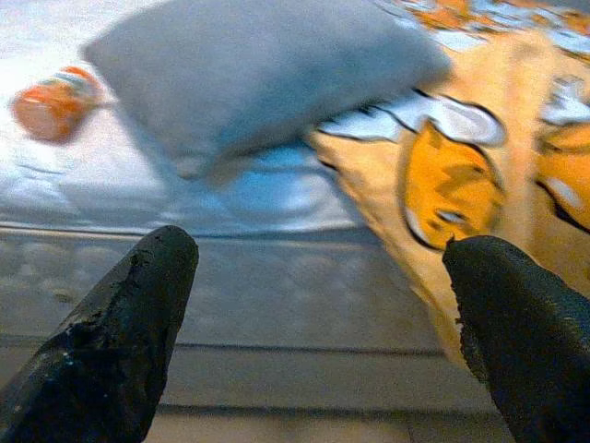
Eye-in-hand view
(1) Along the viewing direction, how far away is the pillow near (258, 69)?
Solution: 13.4 inches, roughly.
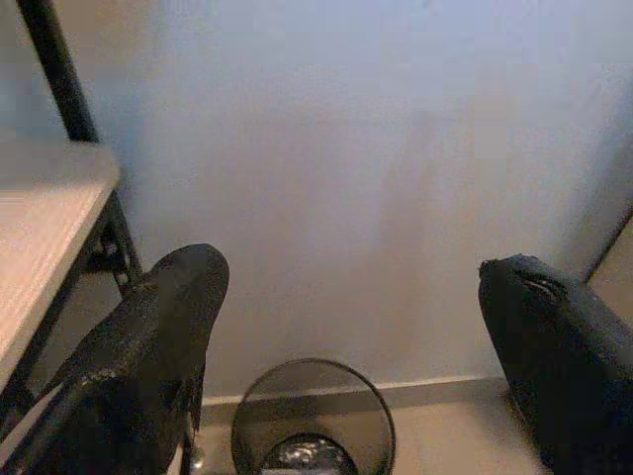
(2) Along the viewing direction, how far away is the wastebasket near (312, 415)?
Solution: 33.6 inches, roughly.
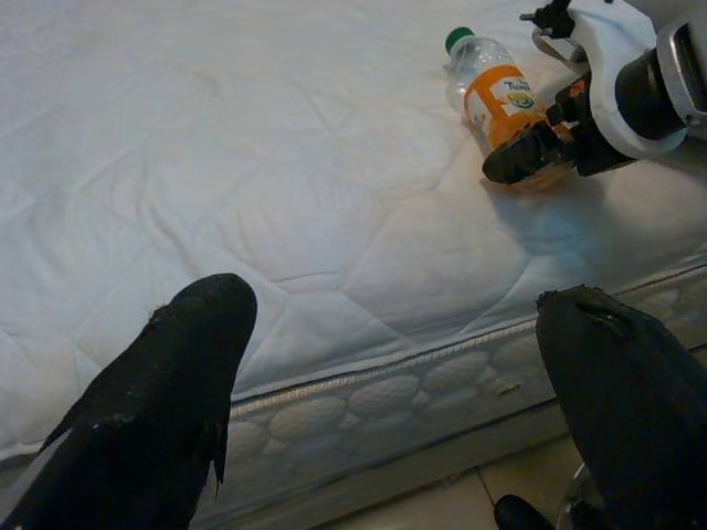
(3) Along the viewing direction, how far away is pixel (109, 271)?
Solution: 12.9 inches, roughly.
